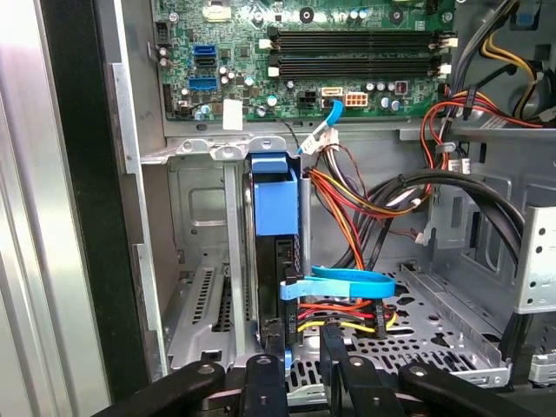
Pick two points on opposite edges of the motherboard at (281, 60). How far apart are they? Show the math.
Real span ≈ 23.1 cm
Opposite edges: (158, 60), (449, 60)
Span in the image = 449 - 158 = 291 px
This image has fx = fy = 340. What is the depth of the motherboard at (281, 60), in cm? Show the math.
Depth = focal length × real span / span in the image = 340 × 23.1 / 291 = 27.0 cm
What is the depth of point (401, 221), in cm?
34.2
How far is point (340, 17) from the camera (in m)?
0.278
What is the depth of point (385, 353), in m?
0.218
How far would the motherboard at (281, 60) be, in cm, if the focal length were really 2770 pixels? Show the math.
Depth = focal length × real span / span in the image = 2770 × 23.1 / 291 = 219.9 cm
